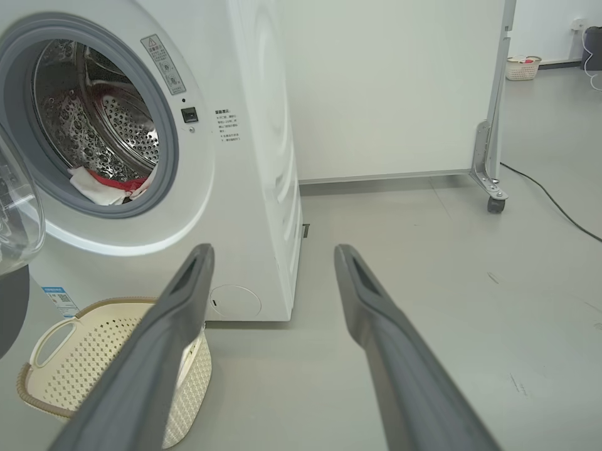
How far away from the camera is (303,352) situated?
57.0cm

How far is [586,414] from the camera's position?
0.47 meters

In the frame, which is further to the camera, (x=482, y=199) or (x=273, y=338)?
(x=482, y=199)

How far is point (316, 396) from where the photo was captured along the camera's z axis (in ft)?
1.64

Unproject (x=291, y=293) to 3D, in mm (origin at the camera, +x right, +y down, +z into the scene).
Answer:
(-20, 134, 616)

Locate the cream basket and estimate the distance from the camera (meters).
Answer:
(81, 356), 0.502 meters

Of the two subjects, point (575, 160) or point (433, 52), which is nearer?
point (433, 52)

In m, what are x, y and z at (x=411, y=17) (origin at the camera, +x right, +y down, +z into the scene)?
(0.265, -0.504, 0.771)

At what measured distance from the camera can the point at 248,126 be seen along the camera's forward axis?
39.9cm

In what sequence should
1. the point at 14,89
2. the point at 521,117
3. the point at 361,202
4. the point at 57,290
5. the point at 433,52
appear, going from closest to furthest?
the point at 14,89
the point at 57,290
the point at 433,52
the point at 361,202
the point at 521,117

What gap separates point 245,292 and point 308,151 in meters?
0.57

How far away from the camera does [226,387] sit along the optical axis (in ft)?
1.70

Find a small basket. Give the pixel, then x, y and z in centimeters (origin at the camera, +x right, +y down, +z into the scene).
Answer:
(523, 66), at (135.1, -97.0, 200.5)

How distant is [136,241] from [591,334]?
815 mm

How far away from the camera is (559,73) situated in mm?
2054

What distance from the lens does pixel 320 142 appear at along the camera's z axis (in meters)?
0.98

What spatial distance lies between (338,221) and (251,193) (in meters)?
0.53

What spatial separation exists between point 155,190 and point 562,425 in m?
0.68

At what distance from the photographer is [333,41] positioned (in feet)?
2.65
